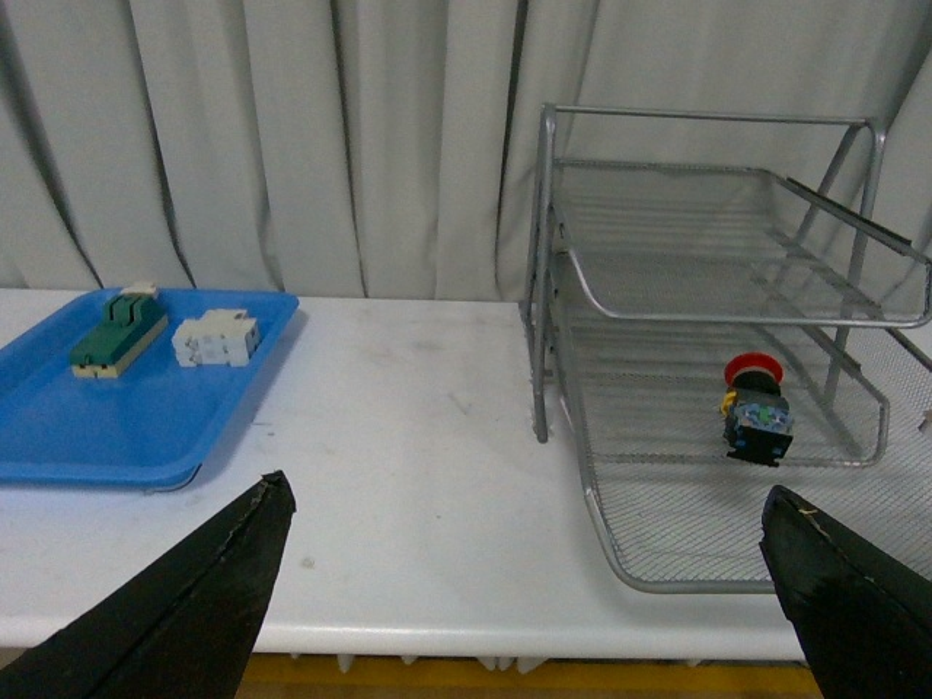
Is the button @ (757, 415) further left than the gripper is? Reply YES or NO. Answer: NO
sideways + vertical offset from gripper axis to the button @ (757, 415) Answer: 176 mm to the right, 144 mm down
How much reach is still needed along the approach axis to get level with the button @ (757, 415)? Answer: around 220 mm
